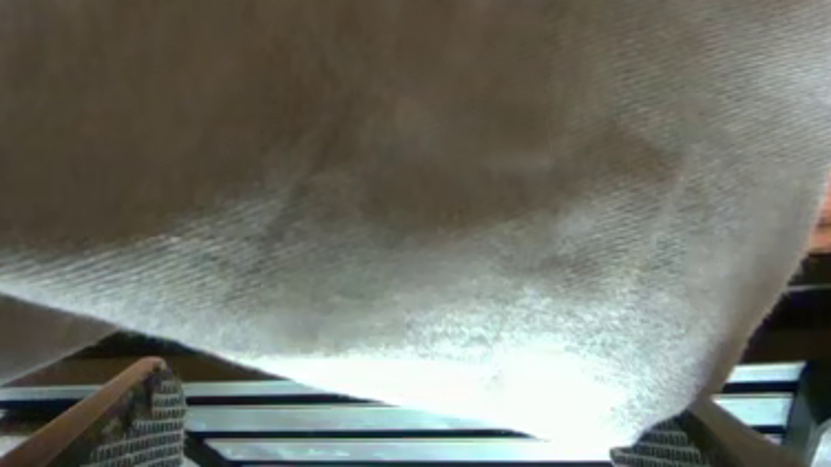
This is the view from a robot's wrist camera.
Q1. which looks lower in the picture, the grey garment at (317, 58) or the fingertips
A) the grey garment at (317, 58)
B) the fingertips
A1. B)

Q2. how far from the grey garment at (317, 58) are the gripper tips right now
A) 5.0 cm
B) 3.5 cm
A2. A)

